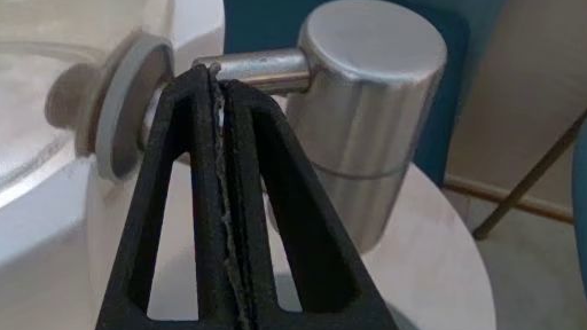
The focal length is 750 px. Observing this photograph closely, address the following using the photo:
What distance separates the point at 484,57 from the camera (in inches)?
50.28

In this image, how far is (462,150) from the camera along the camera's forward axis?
4.694ft

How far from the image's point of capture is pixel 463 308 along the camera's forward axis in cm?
44.6

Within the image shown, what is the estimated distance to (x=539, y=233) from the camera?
148.3cm

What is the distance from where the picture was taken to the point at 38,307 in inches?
5.49

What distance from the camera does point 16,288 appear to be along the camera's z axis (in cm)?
13.3

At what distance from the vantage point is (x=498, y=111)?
1.351 meters

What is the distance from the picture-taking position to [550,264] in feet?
4.708

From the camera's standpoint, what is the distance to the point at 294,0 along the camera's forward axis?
1193 mm
